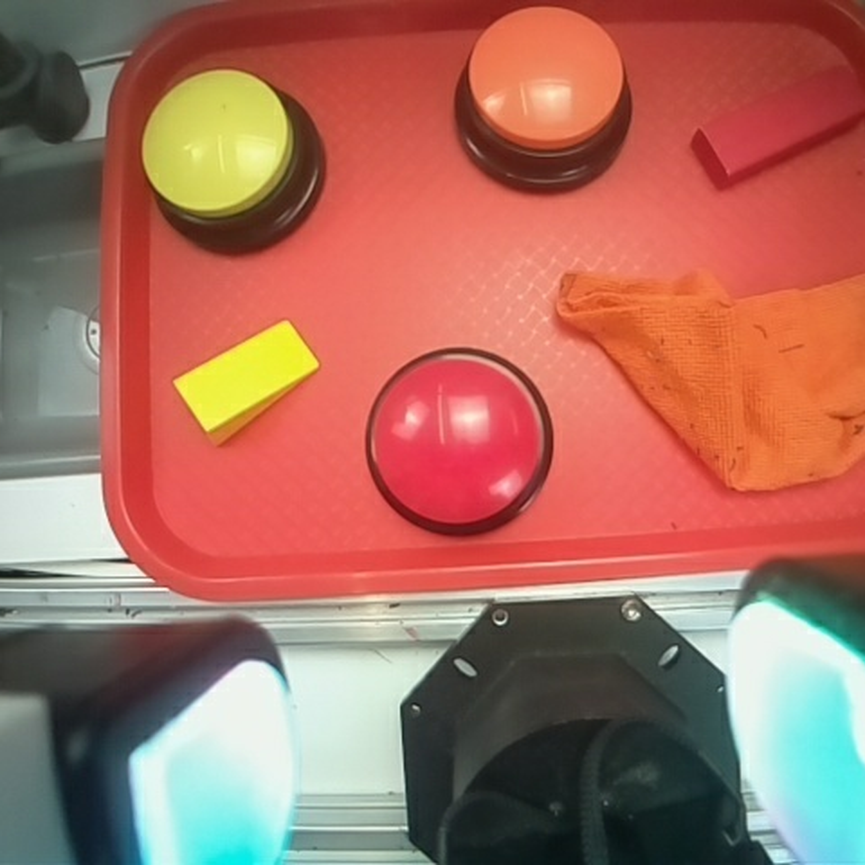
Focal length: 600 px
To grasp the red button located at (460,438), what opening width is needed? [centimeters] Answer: I'd say 8.3 centimeters.
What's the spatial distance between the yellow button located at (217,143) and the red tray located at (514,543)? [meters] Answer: approx 0.236 meters
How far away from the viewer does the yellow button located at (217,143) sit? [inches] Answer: About 10.5 inches from the camera.
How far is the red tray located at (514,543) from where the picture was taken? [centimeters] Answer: Somewhere near 29.4 centimeters.
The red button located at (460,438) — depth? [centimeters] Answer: Roughly 26.3 centimeters.
